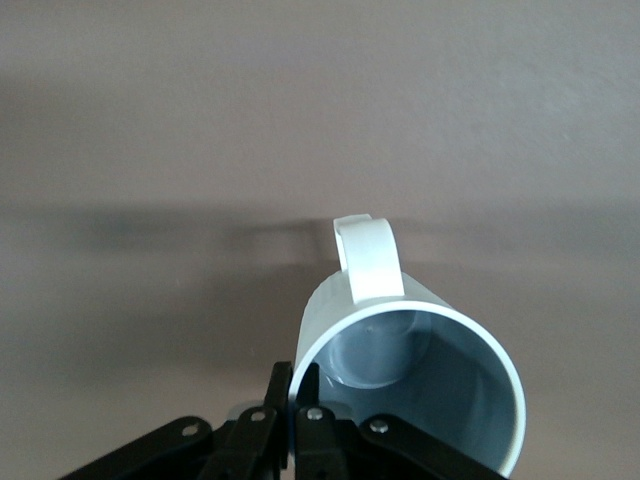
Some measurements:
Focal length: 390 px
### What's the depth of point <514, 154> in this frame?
22.7 centimetres

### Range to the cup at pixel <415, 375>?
20.5 centimetres

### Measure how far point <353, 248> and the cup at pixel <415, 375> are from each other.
10.4 centimetres

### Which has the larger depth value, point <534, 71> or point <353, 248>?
point <534, 71>

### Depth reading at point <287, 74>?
22.1 centimetres

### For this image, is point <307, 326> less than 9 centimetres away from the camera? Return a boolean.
false

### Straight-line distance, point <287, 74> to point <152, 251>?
13.7 centimetres

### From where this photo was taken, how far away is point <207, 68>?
22.2 centimetres

